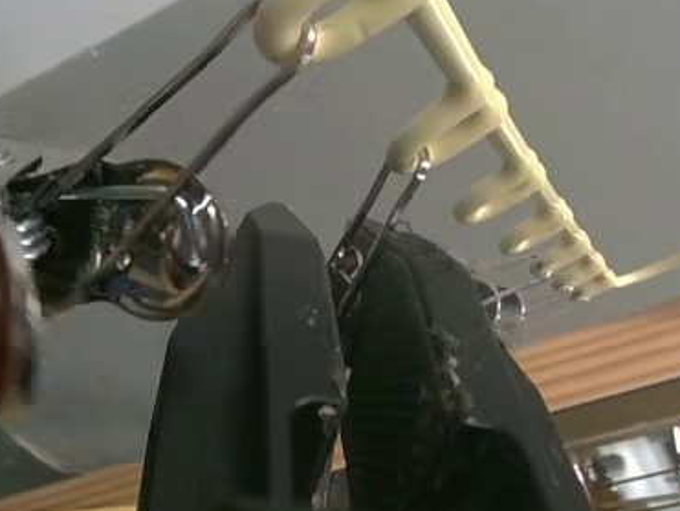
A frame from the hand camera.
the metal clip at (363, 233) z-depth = 9.9 cm
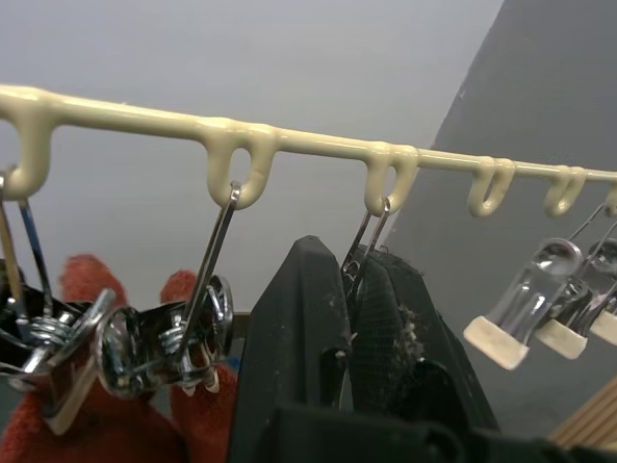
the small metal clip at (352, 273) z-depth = 9.7 cm
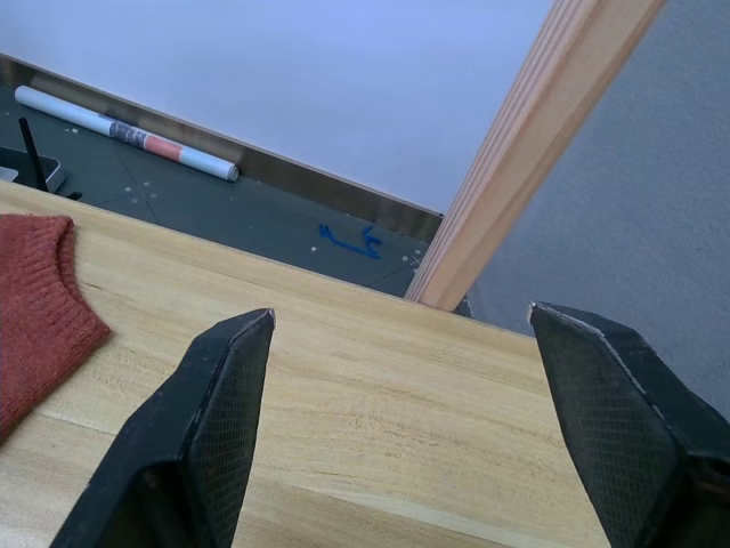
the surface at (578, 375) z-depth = 8.3 cm
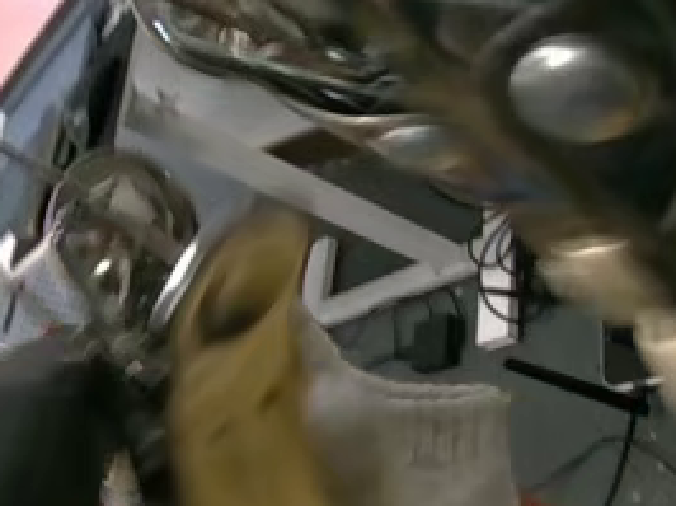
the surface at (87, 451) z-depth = 8.7 cm
